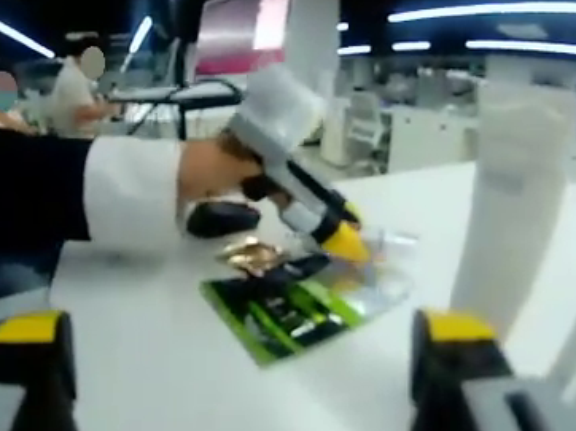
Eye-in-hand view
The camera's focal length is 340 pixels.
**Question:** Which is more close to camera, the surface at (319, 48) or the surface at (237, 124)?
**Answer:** the surface at (237, 124)

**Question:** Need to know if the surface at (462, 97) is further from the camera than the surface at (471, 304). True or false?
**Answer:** true

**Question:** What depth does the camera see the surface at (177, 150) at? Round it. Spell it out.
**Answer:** eleven inches

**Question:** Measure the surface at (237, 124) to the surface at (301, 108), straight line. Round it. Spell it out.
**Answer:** two inches

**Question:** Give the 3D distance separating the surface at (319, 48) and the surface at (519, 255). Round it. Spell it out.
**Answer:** one hundred eighty-six inches

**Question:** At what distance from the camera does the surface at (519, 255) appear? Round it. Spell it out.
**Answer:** five inches

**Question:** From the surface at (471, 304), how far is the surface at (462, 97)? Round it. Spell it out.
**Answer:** two hundred five inches

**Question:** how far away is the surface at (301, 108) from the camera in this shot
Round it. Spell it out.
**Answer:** ten inches

